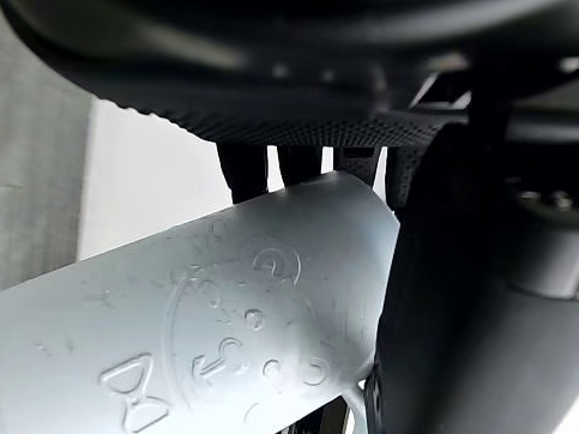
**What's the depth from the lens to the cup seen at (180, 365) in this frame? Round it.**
The camera is 8 cm from the cup seen at (180, 365).

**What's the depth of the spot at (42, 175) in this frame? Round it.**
The camera is 82 cm from the spot at (42, 175).

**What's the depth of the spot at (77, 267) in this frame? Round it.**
The camera is 10 cm from the spot at (77, 267).

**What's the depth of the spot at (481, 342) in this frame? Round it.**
The camera is 5 cm from the spot at (481, 342).

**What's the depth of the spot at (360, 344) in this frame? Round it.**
The camera is 9 cm from the spot at (360, 344).

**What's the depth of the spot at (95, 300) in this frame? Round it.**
The camera is 9 cm from the spot at (95, 300).

